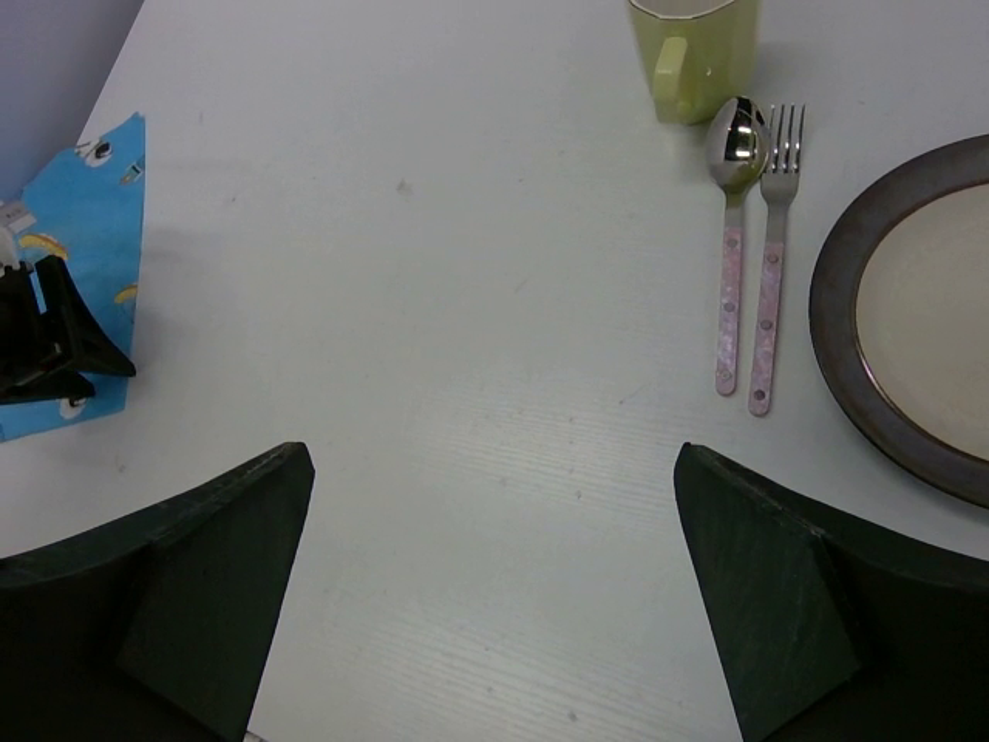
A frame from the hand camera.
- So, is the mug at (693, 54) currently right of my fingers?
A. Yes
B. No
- A
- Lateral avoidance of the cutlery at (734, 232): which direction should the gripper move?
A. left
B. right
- A
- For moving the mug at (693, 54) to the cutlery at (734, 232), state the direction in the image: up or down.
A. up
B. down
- B
